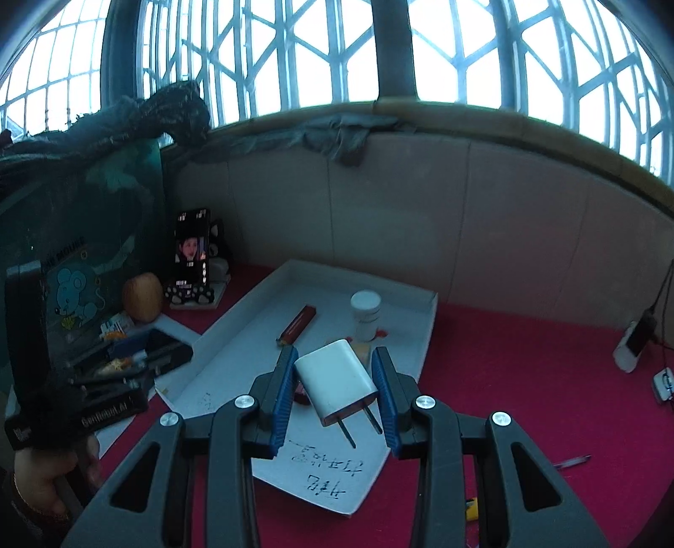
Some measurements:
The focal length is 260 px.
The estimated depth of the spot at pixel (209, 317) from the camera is 0.387m.
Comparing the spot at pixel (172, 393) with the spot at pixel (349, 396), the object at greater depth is the spot at pixel (172, 393).
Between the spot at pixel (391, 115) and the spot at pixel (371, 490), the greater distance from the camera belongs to the spot at pixel (391, 115).
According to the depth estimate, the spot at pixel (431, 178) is 0.305m from the camera.
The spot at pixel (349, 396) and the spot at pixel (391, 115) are 0.354m apart.
